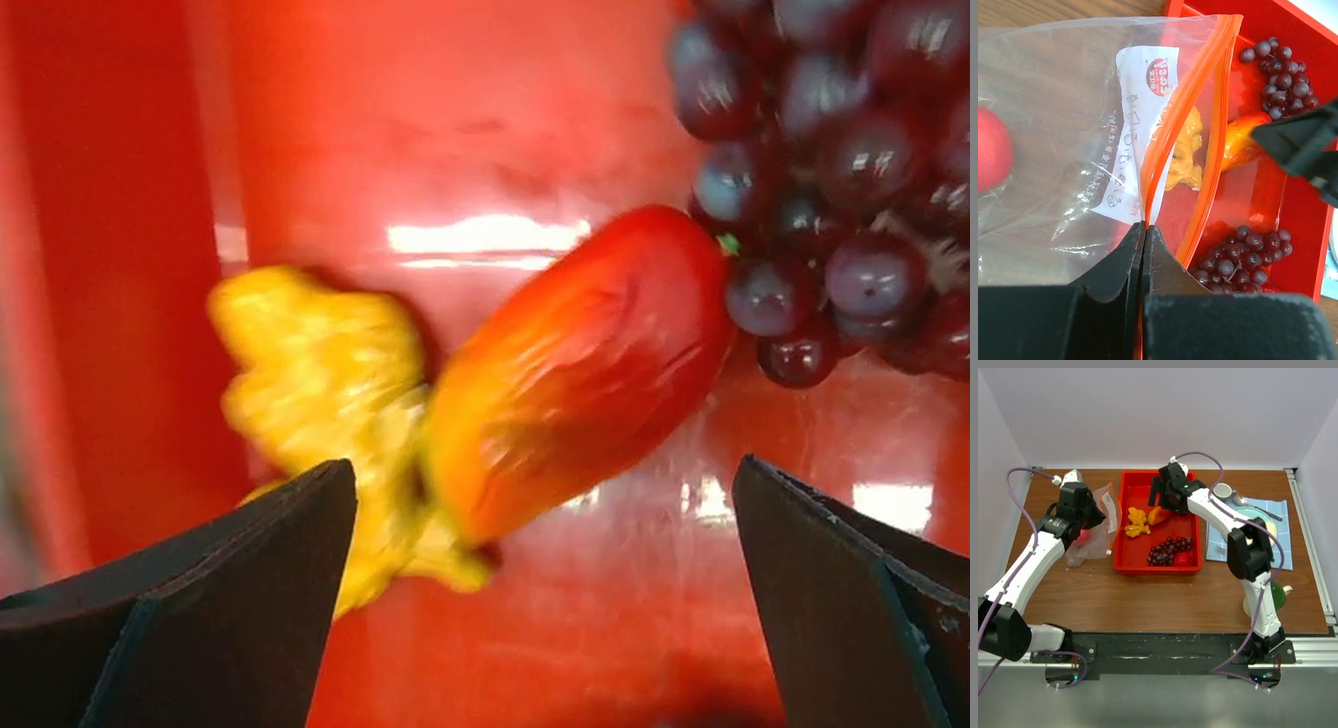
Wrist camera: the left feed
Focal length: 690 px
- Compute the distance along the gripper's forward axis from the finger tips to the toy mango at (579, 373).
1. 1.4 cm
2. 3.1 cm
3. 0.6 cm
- 2.
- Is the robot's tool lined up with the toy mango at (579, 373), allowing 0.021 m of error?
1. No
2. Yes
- 2.
